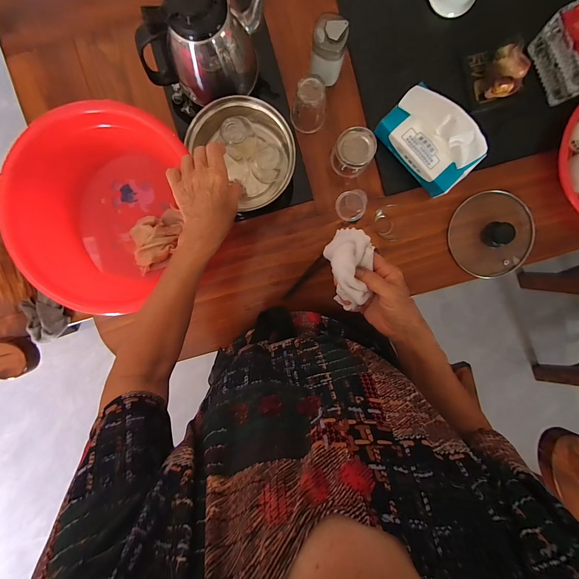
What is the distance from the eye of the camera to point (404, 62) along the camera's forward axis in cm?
53.6

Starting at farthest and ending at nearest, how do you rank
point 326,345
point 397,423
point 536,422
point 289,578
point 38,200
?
point 536,422, point 38,200, point 326,345, point 397,423, point 289,578

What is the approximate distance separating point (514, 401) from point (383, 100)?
1296 millimetres

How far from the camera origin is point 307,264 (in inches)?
21.40

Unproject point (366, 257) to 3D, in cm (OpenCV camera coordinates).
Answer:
(9.1, -3.8, 35.4)

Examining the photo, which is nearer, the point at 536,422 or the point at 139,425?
the point at 139,425

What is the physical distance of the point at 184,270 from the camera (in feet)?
1.149

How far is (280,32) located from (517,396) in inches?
57.82

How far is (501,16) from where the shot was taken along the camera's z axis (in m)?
0.509

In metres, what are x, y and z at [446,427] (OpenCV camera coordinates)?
(0.148, 0.131, 0.282)

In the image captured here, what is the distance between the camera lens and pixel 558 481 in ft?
2.173

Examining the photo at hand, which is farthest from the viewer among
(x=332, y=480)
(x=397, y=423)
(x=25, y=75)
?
(x=25, y=75)

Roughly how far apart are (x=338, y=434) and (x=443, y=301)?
1516mm

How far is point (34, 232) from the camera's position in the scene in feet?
1.531

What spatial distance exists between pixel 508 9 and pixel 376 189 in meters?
0.370

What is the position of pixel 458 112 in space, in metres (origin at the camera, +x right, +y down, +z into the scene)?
(0.240, -0.252, 0.424)

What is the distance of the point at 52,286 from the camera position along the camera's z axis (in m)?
0.478

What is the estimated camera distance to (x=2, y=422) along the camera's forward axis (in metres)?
1.274

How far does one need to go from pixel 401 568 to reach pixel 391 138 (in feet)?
1.714

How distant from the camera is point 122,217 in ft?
1.754

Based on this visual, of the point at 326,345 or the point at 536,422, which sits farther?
the point at 536,422

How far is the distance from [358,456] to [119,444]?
0.197 metres

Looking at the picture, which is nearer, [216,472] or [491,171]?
[216,472]
